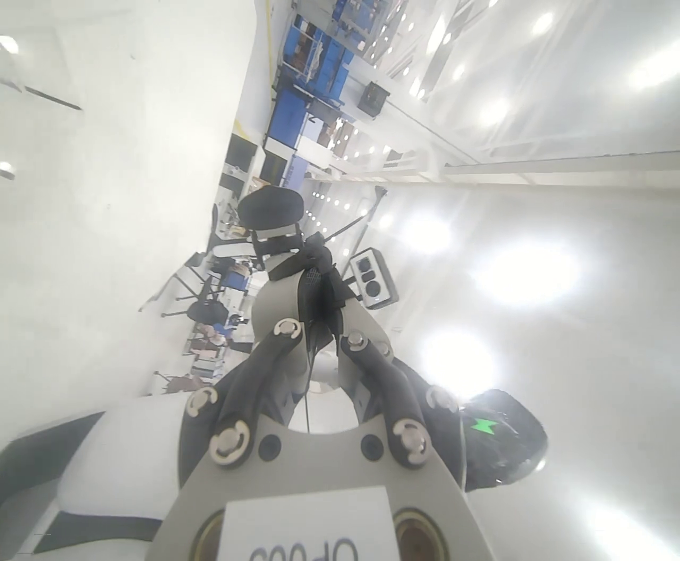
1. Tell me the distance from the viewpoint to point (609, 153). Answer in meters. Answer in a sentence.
Point (609, 153) is at a depth of 3.159 m.
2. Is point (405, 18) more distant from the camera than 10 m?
Nope.
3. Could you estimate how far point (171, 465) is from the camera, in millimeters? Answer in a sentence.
From where the picture was taken, point (171, 465) is about 307 mm away.
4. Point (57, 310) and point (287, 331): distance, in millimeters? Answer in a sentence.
The Euclidean distance from point (57, 310) to point (287, 331) measures 277 mm.
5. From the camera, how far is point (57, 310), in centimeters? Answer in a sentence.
Relative to the camera, point (57, 310) sits at a depth of 22.7 cm.
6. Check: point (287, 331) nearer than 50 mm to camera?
Nope.
